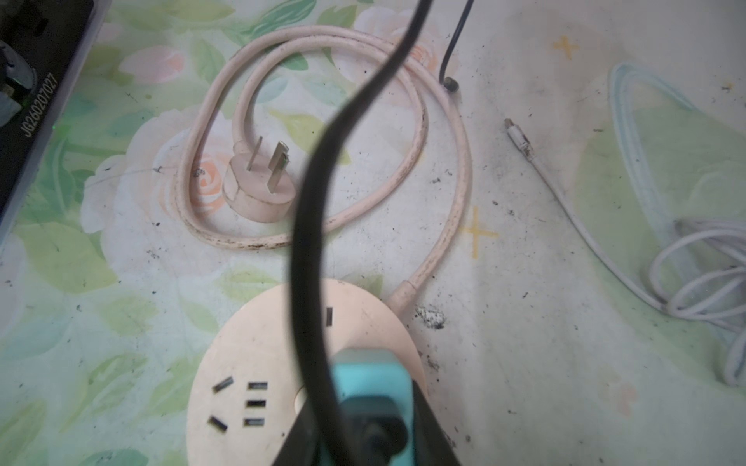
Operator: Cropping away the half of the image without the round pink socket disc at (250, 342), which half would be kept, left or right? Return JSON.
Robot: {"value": "left"}
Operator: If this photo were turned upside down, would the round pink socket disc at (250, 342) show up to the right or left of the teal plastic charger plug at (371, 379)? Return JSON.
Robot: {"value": "right"}
